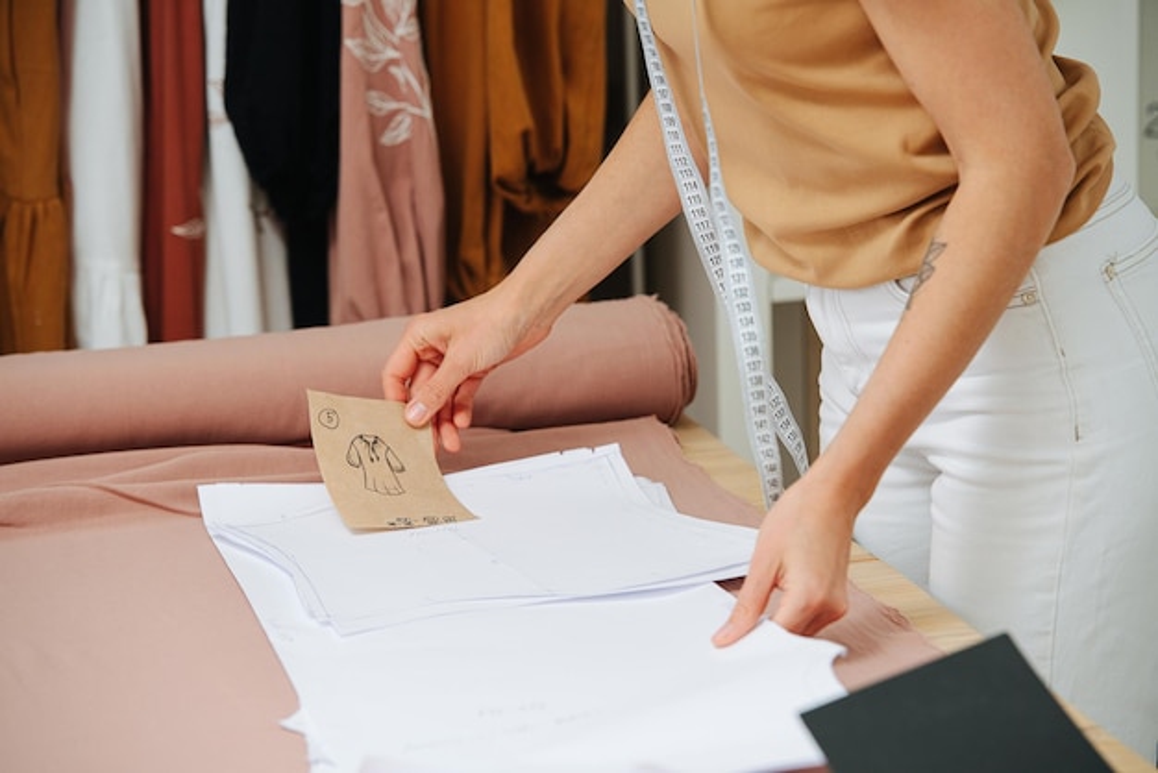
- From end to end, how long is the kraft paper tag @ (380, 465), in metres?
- 0.16 meters
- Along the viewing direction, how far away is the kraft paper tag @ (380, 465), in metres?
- 1.83 meters
